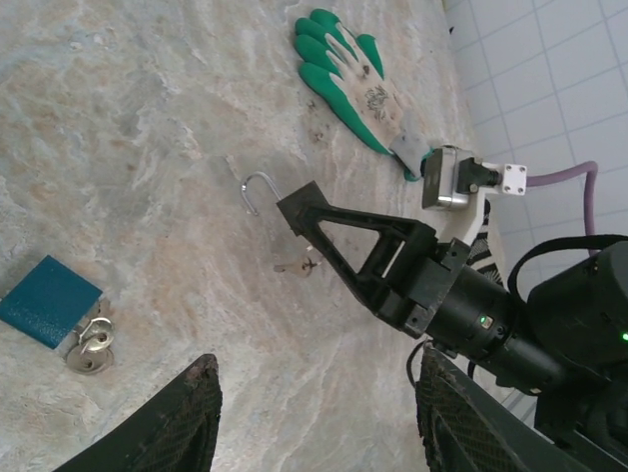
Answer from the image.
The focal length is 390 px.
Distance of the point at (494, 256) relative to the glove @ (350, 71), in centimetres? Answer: 37.3cm
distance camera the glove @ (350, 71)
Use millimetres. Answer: 408mm
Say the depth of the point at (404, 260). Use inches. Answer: 9.7in
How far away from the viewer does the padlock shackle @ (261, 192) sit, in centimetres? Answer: 32.6cm
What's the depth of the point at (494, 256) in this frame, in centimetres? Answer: 60.6cm
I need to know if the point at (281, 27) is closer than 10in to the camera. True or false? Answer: false
